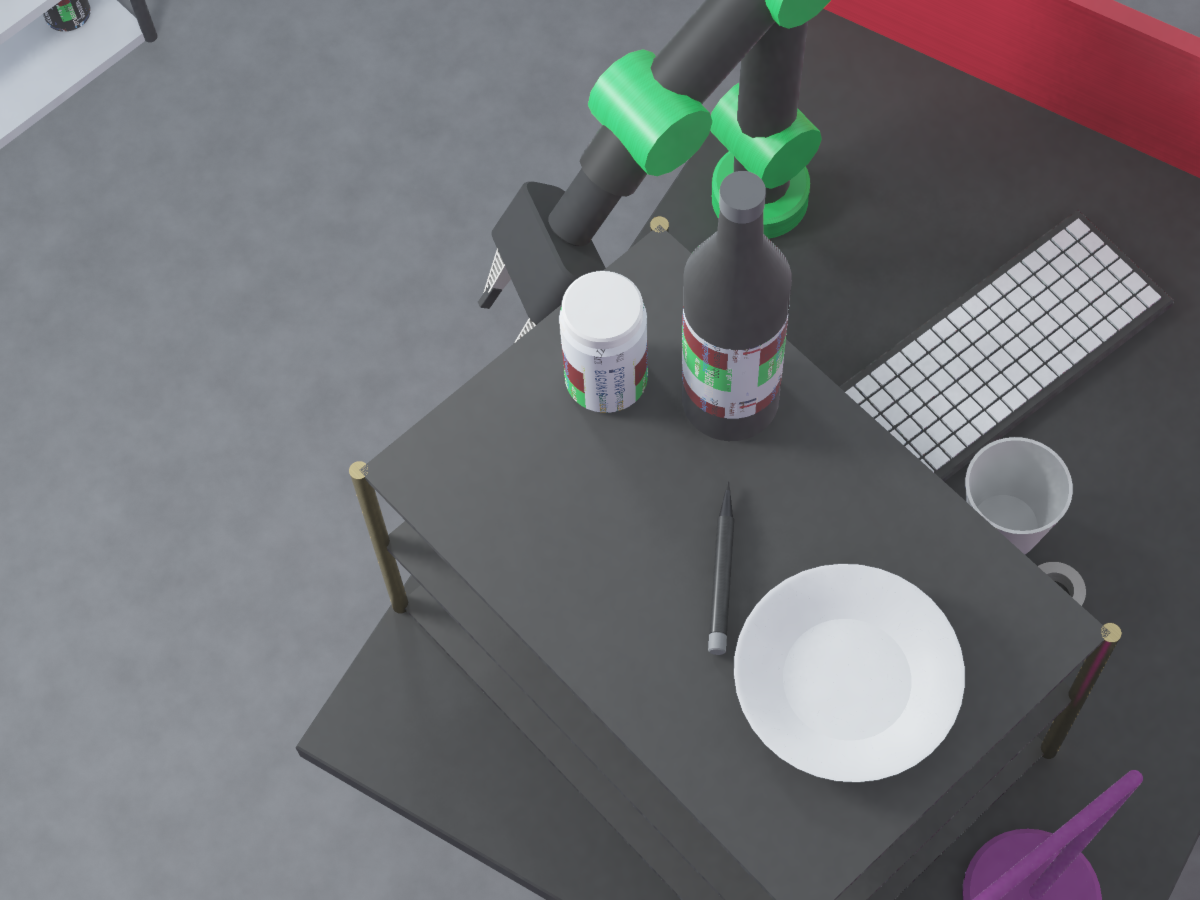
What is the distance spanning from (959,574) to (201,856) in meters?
1.212

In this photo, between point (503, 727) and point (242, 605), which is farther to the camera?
point (242, 605)

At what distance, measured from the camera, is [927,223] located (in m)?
2.070

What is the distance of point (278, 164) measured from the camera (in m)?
2.897

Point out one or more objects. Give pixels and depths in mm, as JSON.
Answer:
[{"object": "plate", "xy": [849, 672], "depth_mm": 1569}, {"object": "cup", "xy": [1019, 489], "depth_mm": 1928}]

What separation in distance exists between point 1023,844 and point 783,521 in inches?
15.16

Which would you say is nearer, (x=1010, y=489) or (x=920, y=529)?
(x=920, y=529)

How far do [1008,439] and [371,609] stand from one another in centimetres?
100.2

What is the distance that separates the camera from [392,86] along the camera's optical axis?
2.946 m

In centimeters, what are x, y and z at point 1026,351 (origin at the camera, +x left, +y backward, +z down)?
(-39.6, -199.2, -9.1)

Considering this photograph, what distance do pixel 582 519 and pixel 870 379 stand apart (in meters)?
0.453

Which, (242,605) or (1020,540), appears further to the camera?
(242,605)

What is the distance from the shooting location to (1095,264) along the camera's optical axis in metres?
2.026

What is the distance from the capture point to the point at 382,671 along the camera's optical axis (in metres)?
1.890

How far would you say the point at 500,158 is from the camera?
9.486ft

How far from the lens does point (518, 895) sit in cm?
246.2

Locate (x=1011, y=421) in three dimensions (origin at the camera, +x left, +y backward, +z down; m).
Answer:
(-0.376, -1.962, -0.026)

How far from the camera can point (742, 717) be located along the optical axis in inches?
61.47
